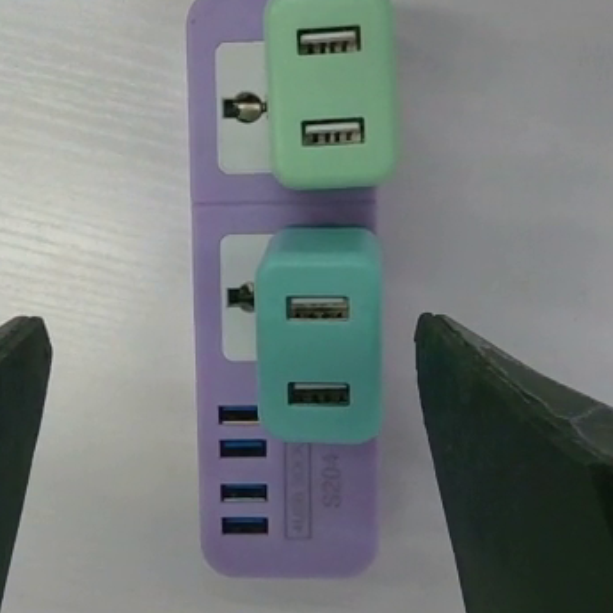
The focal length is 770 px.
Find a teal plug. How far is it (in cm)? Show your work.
Pixel: (320, 265)
Edges: (317, 227), (319, 441)
Size in pixels = sqrt((319 - 317)**2 + (441 - 227)**2) = 214 px
Actual size ~ 4.5 cm
Depth = focal length * actual size / size in pixels = 770 * 4.5 / 214 = 16.2 cm
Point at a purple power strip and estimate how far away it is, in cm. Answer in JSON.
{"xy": [315, 510], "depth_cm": 20.6}
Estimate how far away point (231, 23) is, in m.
0.196
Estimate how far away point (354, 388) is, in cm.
15.6
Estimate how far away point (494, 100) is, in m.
0.224
